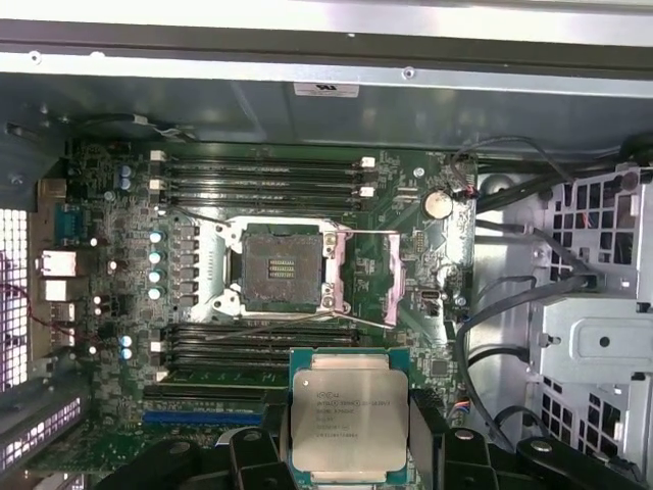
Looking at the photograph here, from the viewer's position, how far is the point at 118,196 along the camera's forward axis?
29.8cm

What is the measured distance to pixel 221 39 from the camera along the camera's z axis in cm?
14.7

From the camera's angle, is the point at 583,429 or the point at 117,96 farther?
the point at 583,429

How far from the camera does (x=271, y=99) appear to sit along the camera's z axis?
0.662 feet

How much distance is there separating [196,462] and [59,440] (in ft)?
0.758

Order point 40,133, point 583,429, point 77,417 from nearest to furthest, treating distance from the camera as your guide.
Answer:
point 40,133 → point 583,429 → point 77,417

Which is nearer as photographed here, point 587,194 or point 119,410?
point 587,194

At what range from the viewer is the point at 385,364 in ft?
0.486

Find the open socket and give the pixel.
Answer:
(282, 271)

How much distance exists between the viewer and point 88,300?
29.7cm

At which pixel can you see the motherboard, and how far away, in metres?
[107,180], 0.298 metres

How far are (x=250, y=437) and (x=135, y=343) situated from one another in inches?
9.09

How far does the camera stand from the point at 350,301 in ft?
0.997

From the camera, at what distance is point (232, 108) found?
0.721 feet

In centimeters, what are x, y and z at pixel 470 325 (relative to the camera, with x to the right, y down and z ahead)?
(9.9, 5.2, 27.6)

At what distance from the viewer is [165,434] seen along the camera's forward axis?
283mm

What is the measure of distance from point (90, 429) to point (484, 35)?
1.368ft

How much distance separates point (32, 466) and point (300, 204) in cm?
23.4

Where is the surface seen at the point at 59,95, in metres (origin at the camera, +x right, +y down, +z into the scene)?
(-0.138, -0.080, 0.207)
